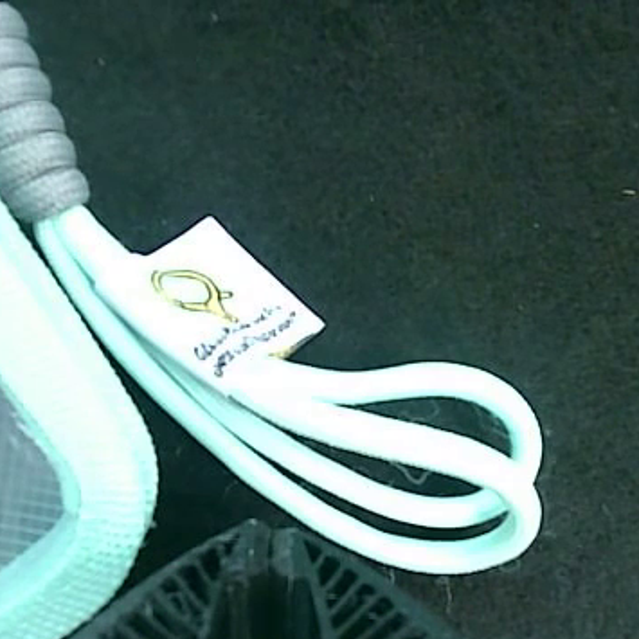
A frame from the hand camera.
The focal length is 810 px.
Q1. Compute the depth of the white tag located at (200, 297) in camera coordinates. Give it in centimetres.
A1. 13.8 cm

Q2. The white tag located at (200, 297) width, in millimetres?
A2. 27 mm

